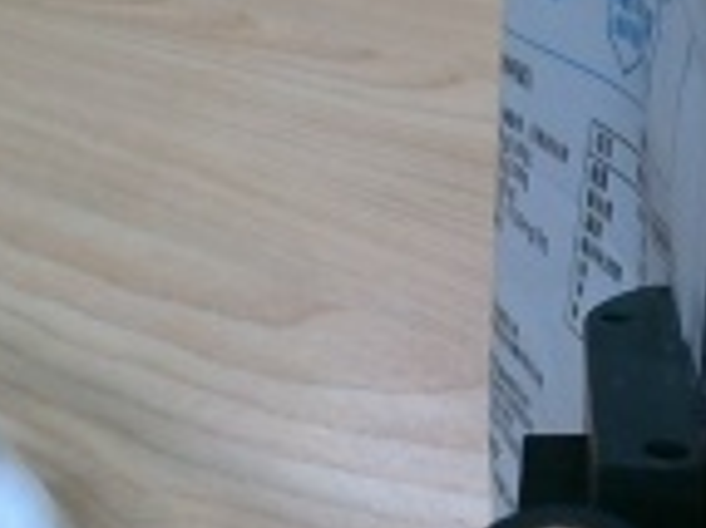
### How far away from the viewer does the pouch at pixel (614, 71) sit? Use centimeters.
roughly 12.5 cm

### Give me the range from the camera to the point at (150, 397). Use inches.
roughly 11.1 in

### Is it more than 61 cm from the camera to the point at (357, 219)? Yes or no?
no

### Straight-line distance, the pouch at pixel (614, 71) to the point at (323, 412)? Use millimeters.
roughly 160 mm

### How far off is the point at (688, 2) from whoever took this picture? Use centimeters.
roughly 11.1 cm

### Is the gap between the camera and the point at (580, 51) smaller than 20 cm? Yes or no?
yes

